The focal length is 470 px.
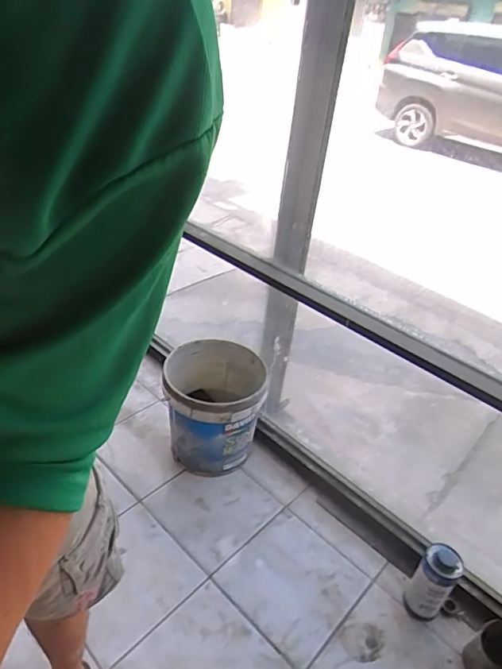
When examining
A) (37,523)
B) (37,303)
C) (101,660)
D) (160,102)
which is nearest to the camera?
(160,102)

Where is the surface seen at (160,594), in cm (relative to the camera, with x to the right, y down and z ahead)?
(-21.6, 61.8, 111.3)

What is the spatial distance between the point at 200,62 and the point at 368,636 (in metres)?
1.291

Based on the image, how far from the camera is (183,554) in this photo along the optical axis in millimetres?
1259

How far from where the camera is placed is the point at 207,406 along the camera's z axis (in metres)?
1.239

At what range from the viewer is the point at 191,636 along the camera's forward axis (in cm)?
108.2

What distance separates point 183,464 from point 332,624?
61.0 centimetres

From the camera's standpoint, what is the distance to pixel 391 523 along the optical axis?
1.325 m

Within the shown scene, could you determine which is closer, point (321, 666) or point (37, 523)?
point (37, 523)

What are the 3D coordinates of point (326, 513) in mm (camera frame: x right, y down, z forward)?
(227, 536, 1402)

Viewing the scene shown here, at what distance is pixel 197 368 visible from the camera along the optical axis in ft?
5.400

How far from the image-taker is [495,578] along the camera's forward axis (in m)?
1.255

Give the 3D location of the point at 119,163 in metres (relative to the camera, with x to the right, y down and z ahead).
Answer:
(-0.048, -0.062, 0.170)

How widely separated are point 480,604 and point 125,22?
1.399m

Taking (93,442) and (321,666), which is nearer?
(93,442)

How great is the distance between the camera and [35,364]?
0.799 feet

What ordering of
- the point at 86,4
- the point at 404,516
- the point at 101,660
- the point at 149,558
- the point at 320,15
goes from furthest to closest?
1. the point at 404,516
2. the point at 149,558
3. the point at 320,15
4. the point at 101,660
5. the point at 86,4

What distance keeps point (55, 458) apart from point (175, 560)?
1.092 m

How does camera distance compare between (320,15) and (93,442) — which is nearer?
(93,442)

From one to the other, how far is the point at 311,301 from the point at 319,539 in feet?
2.177

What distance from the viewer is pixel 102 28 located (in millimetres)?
150

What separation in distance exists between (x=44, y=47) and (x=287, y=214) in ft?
3.916

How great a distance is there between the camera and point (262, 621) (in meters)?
1.111
